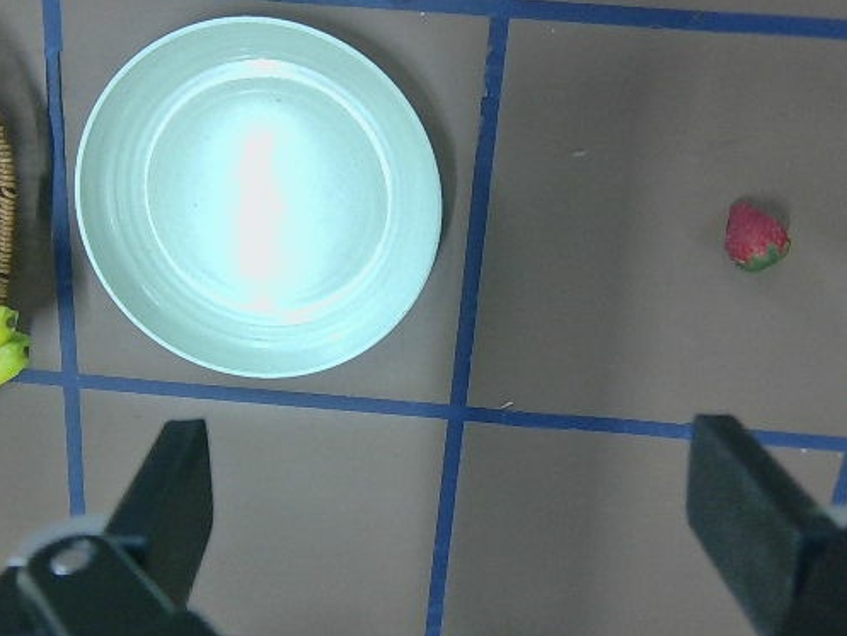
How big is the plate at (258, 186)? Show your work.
Actual span ≈ 19.5 cm
Opposite edges: (75, 197), (440, 197)
Apparent span = 440 - 75 = 365 px
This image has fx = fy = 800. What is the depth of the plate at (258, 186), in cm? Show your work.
Distance from the camera = focal length · actual span / apparent span = 800 · 19.5 / 365 = 42.7 cm
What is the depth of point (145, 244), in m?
0.446
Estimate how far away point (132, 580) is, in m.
0.096
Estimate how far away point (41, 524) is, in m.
0.523
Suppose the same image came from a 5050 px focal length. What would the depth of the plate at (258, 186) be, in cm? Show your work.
Distance from the camera = focal length · actual span / apparent span = 5050 · 19.5 / 365 = 269.8 cm
